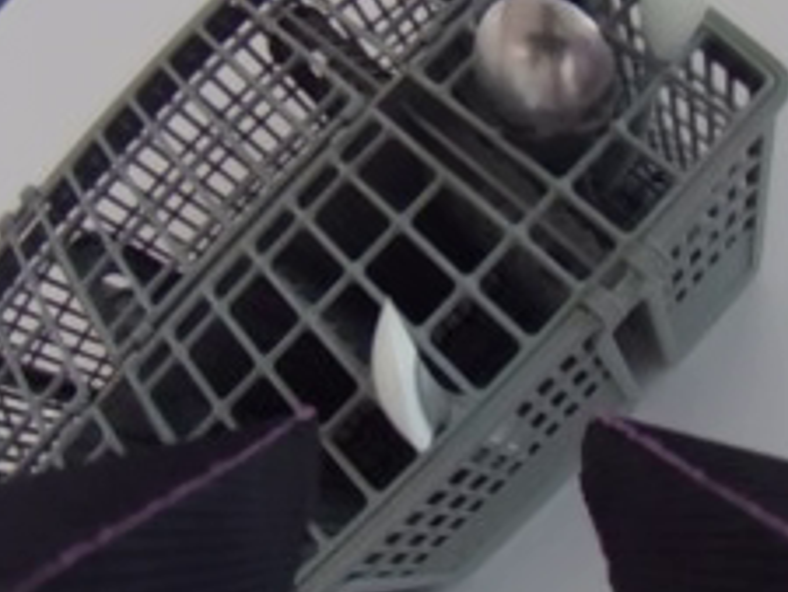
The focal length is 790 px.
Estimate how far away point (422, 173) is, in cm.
17.7
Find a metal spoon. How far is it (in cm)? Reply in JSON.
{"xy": [548, 57], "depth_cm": 14.9}
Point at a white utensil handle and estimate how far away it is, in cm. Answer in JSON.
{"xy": [408, 383], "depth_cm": 13.5}
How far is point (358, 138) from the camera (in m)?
0.18
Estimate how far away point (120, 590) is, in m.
0.05
